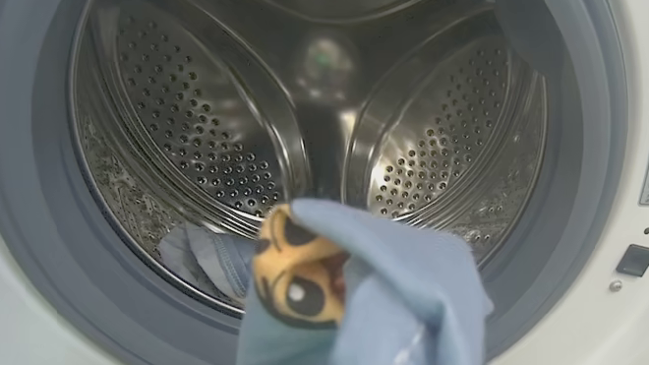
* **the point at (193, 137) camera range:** 56.9 cm.
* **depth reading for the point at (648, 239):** 27.2 cm.
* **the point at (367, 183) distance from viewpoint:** 60.9 cm.
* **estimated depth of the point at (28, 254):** 27.4 cm.
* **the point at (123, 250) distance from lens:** 34.9 cm.
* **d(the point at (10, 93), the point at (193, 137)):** 33.2 cm.
